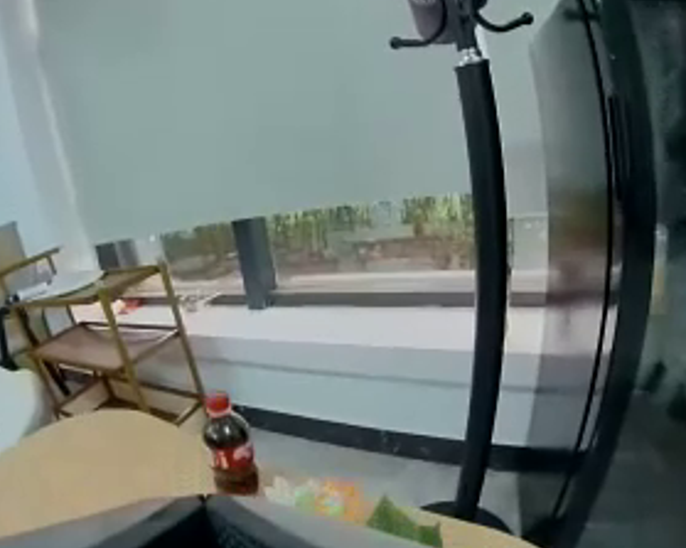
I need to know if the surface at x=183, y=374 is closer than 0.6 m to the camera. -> no
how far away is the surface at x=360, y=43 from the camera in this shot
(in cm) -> 97
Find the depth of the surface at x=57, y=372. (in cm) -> 121
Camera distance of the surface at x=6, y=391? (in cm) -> 77
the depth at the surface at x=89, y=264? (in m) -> 1.50
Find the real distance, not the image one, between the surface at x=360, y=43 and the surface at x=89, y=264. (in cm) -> 149
